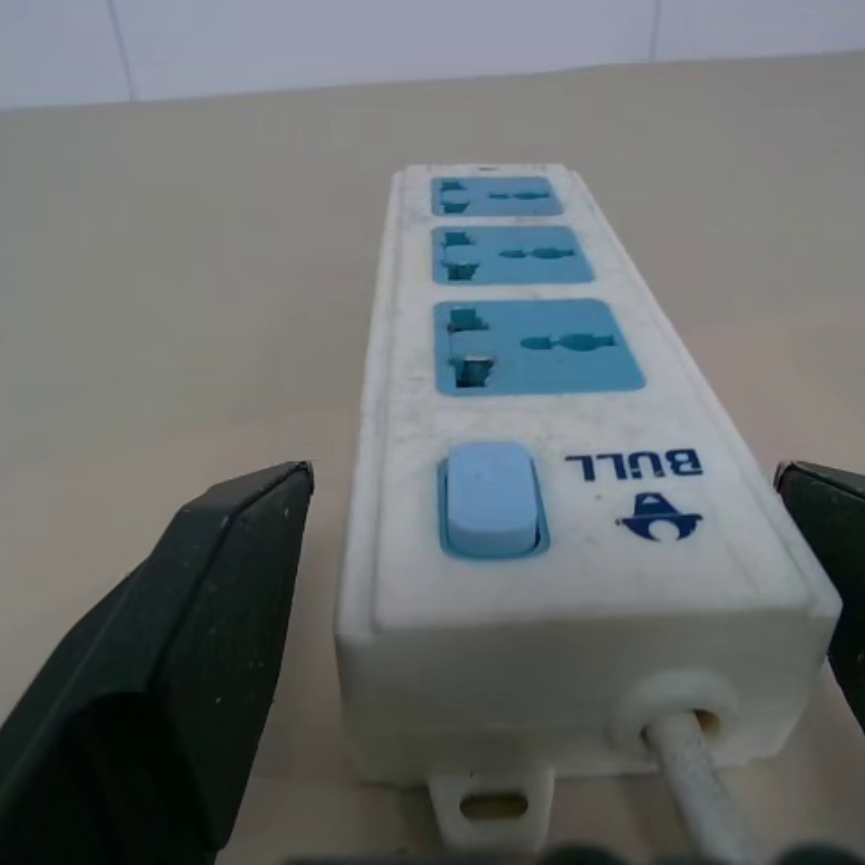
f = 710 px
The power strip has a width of 53 mm.
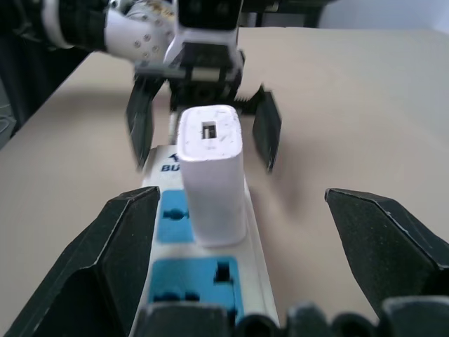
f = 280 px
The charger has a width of 23 mm.
